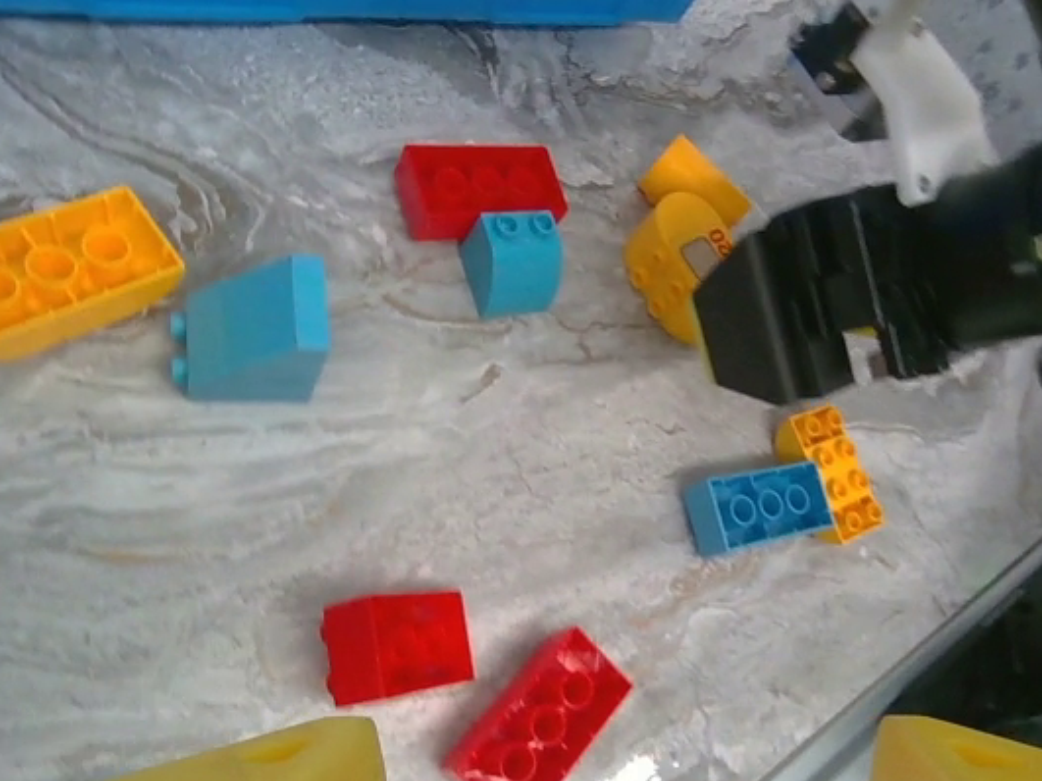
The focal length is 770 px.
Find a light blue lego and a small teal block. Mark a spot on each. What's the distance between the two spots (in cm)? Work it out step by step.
Light blue lego: pixel (256, 330), depth: about 23.5 cm
Small teal block: pixel (513, 252), depth: about 29.9 cm
Gap in the image plane: about 8.2 cm
Depth gap = 29.9 - 23.5 = 6.4 cm
Total distance = sqrt(gap in the image plane^2 + depth gap^2) = sqrt(8.2^2 + 6.4^2) = 10.4 cm
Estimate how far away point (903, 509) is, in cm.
40.7
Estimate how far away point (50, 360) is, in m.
0.238
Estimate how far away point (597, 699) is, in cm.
27.3
